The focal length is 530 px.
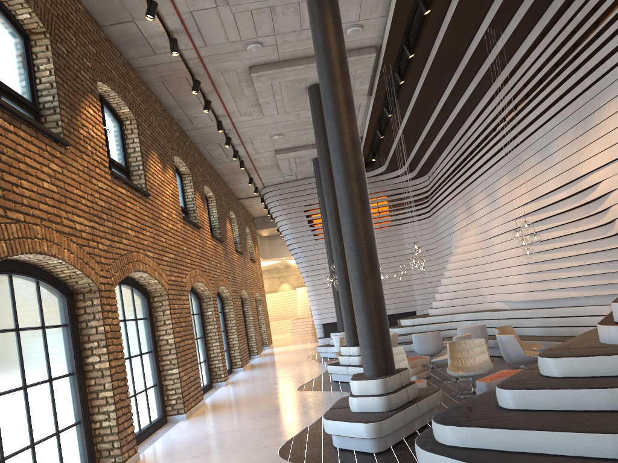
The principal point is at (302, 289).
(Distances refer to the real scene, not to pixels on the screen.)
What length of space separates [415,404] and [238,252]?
13114mm

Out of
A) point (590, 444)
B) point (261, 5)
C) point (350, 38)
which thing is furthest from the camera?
point (350, 38)

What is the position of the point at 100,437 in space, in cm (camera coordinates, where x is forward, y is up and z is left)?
(633, -177, 241)

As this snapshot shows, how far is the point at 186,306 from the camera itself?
10368mm

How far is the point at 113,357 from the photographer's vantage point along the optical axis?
648cm

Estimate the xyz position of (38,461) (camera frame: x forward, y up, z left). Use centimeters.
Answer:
(524, -170, 260)

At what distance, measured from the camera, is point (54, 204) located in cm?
558

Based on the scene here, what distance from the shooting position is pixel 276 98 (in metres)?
11.1

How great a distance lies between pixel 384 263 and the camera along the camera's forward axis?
18.6 metres

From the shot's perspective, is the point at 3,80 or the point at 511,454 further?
the point at 3,80

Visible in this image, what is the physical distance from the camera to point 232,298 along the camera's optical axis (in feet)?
52.0

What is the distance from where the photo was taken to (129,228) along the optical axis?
780 centimetres

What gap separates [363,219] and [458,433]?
113 inches

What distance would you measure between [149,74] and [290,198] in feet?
32.7

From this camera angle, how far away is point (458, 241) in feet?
44.9

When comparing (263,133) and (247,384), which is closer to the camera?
(247,384)

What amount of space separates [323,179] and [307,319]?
69.8 feet

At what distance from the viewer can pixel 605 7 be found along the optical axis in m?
6.53

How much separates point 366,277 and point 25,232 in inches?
139

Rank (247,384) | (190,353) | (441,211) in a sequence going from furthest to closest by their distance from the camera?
(441,211) → (247,384) → (190,353)

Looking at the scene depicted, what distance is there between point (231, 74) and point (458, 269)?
741 centimetres

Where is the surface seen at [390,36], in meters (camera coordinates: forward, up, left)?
(9.03, 4.29, -1.48)

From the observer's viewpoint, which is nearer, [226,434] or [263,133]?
[226,434]
